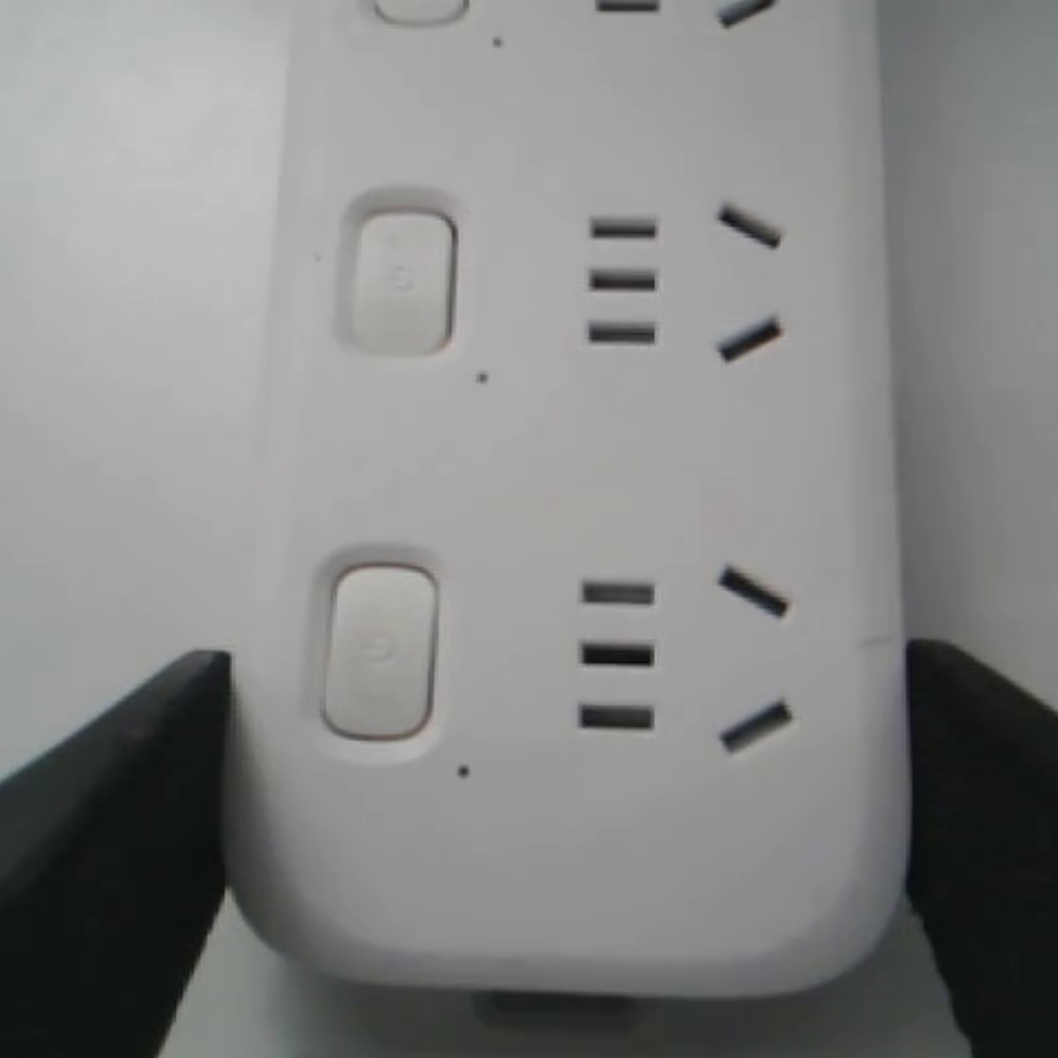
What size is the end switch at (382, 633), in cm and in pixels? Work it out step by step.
Actual size: about 1.6 cm
Opposite edges: (373, 740), (388, 564)
Size in pixels = sqrt((388 - 373)^2 + (740 - 564)^2) = 177 px
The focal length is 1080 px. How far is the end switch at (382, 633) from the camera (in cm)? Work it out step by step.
Depth = focal length * actual size / size in pixels = 1080 * 1.6 / 177 = 9.8 cm
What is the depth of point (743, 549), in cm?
10.2
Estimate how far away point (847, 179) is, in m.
0.112
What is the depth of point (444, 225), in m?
0.112
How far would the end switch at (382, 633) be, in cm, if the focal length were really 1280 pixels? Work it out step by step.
Depth = focal length * actual size / size in pixels = 1280 * 1.6 / 177 = 11.6 cm
